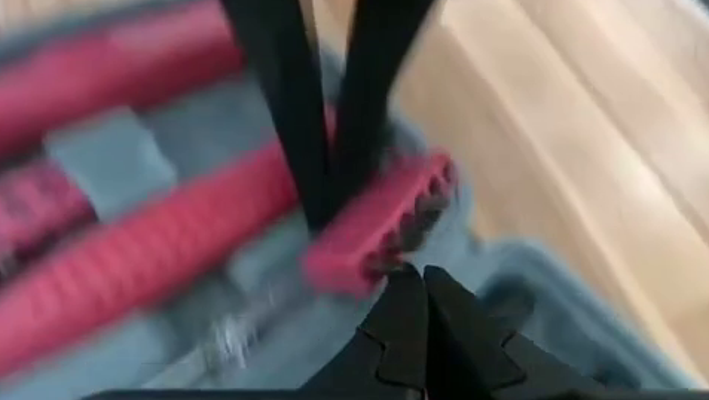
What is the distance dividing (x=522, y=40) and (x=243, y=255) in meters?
0.175

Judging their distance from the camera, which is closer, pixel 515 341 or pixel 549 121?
pixel 515 341

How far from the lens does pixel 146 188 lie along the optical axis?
12.8cm

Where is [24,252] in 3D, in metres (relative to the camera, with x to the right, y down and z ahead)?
(-0.079, 0.013, 0.120)

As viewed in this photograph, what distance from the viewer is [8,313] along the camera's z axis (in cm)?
10.6

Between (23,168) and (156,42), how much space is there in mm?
51

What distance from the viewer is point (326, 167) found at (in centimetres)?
12.2

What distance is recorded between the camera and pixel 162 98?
0.152m

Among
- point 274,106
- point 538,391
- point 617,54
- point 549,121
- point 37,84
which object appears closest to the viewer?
point 538,391

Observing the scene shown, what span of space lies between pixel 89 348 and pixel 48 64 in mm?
80

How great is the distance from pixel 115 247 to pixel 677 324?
7.03 inches

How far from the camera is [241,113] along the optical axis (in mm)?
154

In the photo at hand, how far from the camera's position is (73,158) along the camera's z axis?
130mm

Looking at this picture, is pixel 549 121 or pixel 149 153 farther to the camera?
pixel 549 121

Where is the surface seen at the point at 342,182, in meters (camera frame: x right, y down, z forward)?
(-0.003, -0.004, 0.122)

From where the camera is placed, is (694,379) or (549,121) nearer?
(694,379)

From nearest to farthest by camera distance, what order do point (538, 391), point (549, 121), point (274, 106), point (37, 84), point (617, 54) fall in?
1. point (538, 391)
2. point (274, 106)
3. point (37, 84)
4. point (549, 121)
5. point (617, 54)

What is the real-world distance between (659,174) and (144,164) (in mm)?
200

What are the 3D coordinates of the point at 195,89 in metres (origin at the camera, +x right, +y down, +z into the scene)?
(-0.050, -0.035, 0.157)

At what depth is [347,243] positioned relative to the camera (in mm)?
116

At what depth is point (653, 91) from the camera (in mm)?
232

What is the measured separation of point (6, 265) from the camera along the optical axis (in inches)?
4.60
